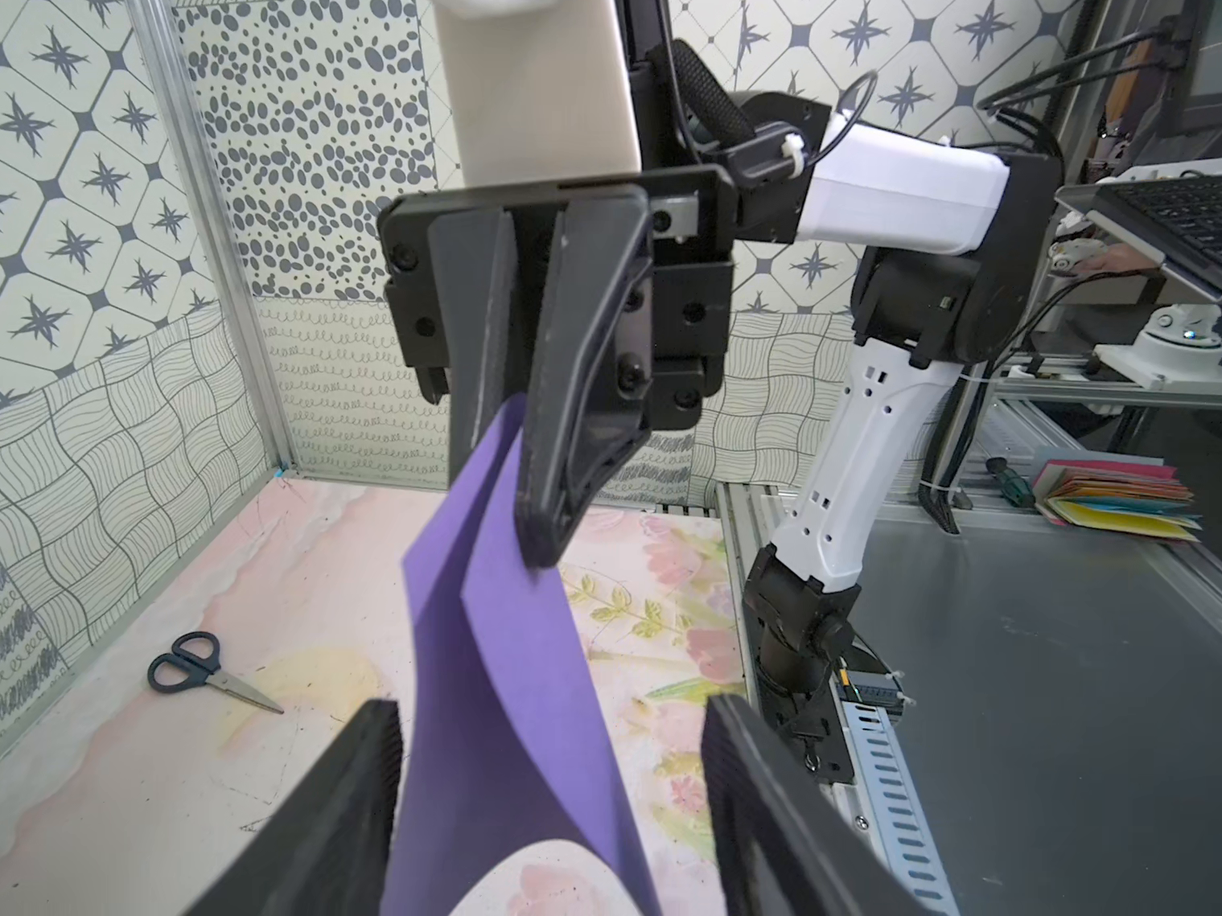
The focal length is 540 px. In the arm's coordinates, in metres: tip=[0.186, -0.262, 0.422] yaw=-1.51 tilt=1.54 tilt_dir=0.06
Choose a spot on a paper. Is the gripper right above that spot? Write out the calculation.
Paper: pixel (499, 602)
Where the gripper would land: (552, 733)
Error right in the image ≈ -0.005 m
Error up in the image ≈ 0.000 m
Image right, in the arm's axes = (cos(yaw), sin(yaw)) = (cos(-1.51), sin(-1.51)) = (0.061, -0.998)
Image up, in the arm's axes = (-sin(yaw), cos(yaw)) = (0.998, 0.061)
Move = error right × image right + error up × image up = -0.005 × (0.061, -0.998) + 0.000 × (0.998, 0.061) = (0.000, 0.005) m
New position = tip + move = (0.186, -0.262) + (0.000, 0.005) = (0.186, -0.257) m
Distance to move = √(0.000² + 0.005²) = 0.005 m
Lined up (within 0.02 m)? 0.005 < 0.02, so yes
